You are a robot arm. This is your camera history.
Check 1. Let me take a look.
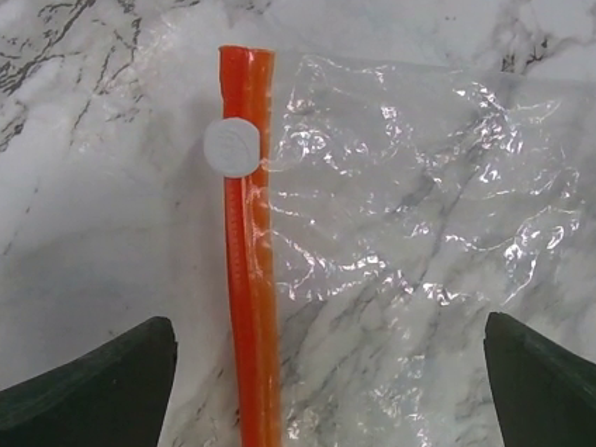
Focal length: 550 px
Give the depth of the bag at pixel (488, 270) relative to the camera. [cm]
21.9 centimetres.
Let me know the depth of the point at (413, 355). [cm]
21.0 centimetres.
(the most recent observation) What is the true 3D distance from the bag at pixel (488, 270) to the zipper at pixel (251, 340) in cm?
10.1 centimetres.
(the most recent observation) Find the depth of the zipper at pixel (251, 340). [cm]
18.5 centimetres.
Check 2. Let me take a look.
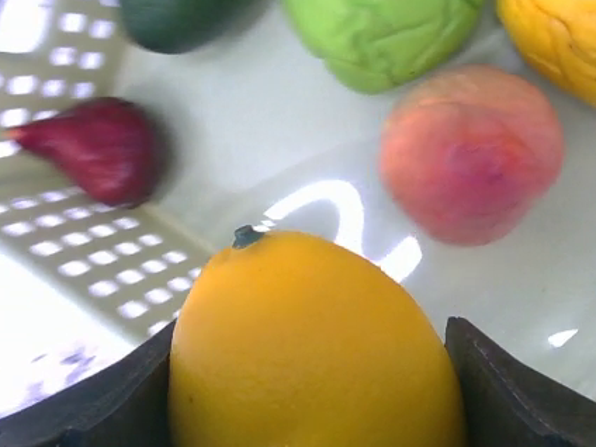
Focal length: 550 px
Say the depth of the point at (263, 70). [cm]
25.3 centimetres.
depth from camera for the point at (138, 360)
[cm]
11.1 centimetres.
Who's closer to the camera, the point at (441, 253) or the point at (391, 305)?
The point at (391, 305).
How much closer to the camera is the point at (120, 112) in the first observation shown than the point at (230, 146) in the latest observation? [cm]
9.6 centimetres.
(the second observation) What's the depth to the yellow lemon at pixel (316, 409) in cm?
9.1 centimetres.
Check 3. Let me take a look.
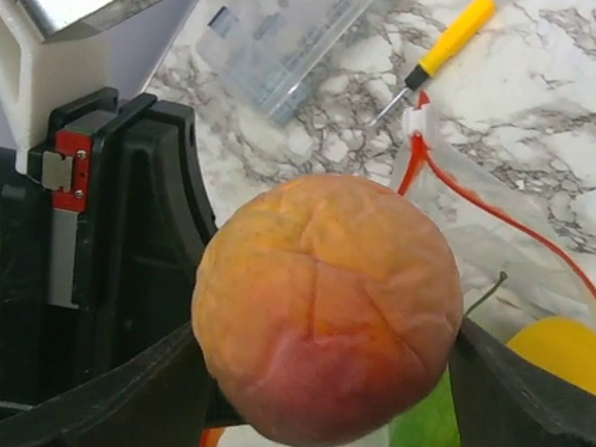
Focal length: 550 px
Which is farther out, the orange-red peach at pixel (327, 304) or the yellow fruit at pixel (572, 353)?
The yellow fruit.
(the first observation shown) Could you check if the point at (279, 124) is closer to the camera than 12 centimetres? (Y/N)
N.
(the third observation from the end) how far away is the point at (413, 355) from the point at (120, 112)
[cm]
13.4 centimetres.
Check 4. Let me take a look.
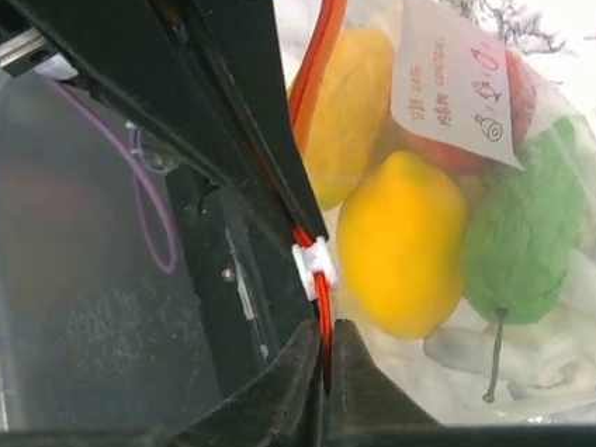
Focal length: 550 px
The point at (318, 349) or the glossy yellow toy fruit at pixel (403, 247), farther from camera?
The glossy yellow toy fruit at pixel (403, 247).
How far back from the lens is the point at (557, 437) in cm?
3.1 centimetres.
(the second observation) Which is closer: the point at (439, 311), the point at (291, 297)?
The point at (291, 297).
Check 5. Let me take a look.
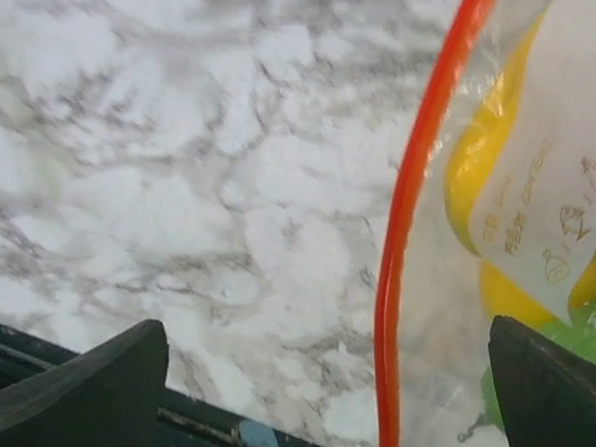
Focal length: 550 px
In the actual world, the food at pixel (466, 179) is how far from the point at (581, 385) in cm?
14.2 centimetres.
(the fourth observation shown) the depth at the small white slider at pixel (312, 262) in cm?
15.3 centimetres.
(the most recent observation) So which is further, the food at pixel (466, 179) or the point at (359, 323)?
The point at (359, 323).
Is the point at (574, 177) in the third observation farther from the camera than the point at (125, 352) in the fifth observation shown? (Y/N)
Y.
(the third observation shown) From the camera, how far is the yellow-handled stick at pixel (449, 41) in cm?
46.8 centimetres.
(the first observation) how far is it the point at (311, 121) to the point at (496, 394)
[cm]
10.7 centimetres.
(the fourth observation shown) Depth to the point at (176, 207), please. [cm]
57.8 centimetres.
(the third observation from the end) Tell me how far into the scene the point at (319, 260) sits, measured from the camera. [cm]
11.0 centimetres.
